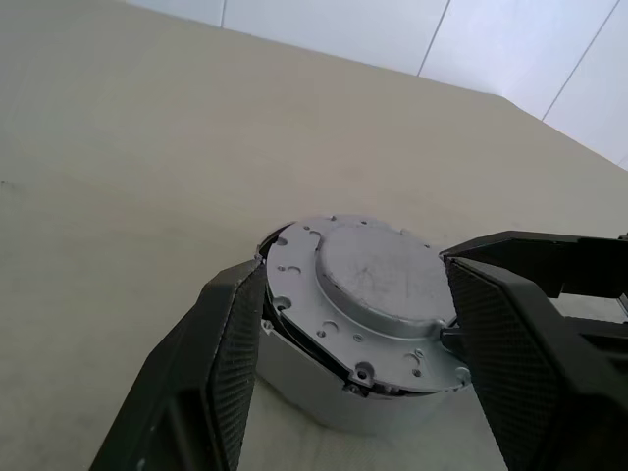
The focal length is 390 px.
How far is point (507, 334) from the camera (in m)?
0.07
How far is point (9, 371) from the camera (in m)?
0.13
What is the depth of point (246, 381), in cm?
8.0
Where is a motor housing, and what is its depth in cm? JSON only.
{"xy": [324, 378], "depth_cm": 12.7}
